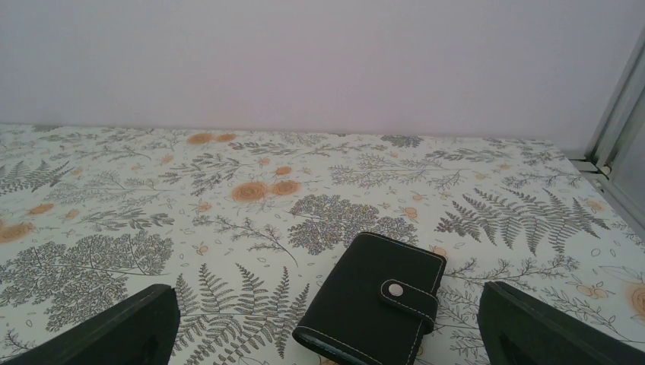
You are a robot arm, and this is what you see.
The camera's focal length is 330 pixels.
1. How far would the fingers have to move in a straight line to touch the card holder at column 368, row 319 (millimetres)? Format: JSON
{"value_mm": 129}
